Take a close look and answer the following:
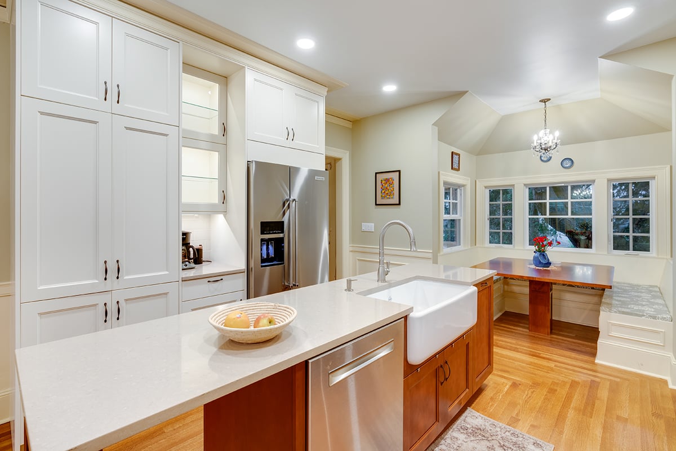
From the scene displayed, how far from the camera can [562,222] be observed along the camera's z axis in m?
4.59

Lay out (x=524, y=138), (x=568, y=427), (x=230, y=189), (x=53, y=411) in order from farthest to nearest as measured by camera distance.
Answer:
(x=524, y=138), (x=230, y=189), (x=568, y=427), (x=53, y=411)

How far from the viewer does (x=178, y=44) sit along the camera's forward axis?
2305 mm

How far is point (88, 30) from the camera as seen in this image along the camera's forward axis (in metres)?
1.93

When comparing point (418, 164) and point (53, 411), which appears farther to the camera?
point (418, 164)

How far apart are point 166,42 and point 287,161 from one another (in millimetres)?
1237

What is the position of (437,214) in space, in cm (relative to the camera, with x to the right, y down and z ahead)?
(118, -13, 395)

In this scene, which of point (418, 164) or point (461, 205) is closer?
point (418, 164)

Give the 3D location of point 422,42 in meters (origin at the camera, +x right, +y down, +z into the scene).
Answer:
(0.66, -1.42, 2.58)

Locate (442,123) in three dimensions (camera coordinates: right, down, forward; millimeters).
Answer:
(1226, -1193, 3904)

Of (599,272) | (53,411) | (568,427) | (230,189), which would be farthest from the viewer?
(599,272)

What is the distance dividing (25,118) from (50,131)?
0.11 m

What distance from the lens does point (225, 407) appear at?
1240mm

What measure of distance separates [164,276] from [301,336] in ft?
4.93

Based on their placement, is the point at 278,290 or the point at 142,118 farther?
the point at 278,290

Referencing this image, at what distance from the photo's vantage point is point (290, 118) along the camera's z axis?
3.05 metres

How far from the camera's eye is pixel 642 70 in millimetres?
2670

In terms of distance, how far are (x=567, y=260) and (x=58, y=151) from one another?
5364 millimetres

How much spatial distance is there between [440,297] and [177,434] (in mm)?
1820

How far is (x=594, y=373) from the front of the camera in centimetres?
281

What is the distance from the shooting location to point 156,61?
7.21 ft

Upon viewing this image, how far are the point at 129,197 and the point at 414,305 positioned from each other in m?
1.96

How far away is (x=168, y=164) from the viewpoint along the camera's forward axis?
226 centimetres
